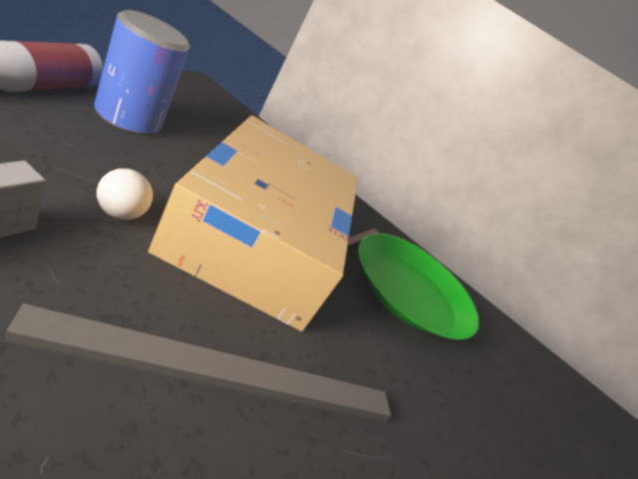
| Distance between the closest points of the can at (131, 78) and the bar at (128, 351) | 27.1 centimeters |
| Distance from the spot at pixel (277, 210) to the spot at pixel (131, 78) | 22.6 centimeters |
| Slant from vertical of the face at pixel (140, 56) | 0 deg |
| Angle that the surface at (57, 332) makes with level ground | 0 deg |
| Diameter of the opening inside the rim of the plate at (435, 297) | 16.3 centimeters |
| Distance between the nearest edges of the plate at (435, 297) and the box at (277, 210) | 3.5 centimeters |
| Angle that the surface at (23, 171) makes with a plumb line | 90 deg |
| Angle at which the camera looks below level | 29 deg |
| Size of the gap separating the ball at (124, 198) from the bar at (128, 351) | 10.7 centimeters |
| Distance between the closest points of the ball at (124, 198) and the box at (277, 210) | 2.0 centimeters |
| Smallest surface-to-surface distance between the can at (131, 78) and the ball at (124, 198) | 12.5 centimeters |
